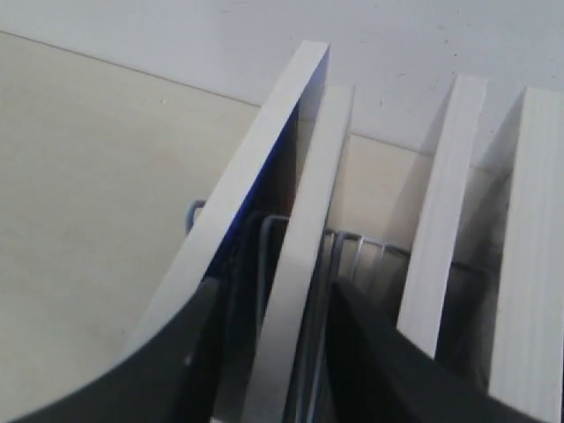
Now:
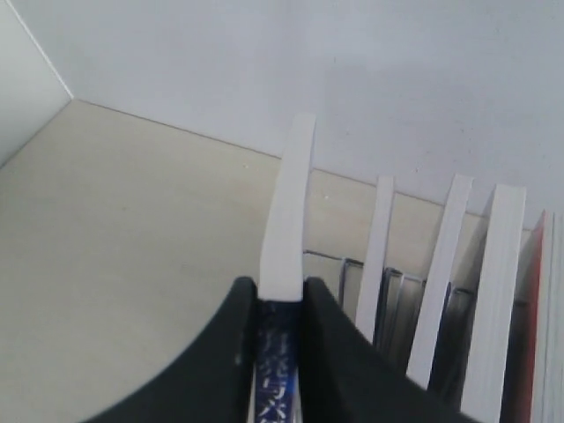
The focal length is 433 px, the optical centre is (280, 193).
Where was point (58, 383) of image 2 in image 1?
out of view
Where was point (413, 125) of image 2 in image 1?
[380, 34]
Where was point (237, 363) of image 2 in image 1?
on the gripper
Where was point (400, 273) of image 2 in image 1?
[358, 236]
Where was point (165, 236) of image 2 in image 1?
[50, 193]
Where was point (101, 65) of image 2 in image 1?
out of view
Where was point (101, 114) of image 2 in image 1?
out of view
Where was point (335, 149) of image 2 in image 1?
[277, 76]
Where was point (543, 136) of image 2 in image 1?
[557, 42]
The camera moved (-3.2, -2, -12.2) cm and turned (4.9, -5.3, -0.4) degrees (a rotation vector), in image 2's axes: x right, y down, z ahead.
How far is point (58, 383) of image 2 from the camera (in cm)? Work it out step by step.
Same point in image 1: out of view, so can't triangulate
Estimated depth ~ 45.9 cm
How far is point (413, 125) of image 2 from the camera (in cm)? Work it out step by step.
Same point in image 1: (380, 34)
Lens distortion: small
With the camera's turn undone = (380, 34) rotated by (-4.9, 5.3, 0.4) degrees = (421, 72)
Parallax in y = 72 - 125 = -53 px
Pixels from centre = 72 - 193 = -121 px
Depth = (focal length * move down - pixels from centre * move ahead) / parallax = (433 * (-2) - (-121) * (-12.2)) / (-53) = (-866 - 1476.2) / (-53) = -2342.2 / (-53) = 44.2 cm
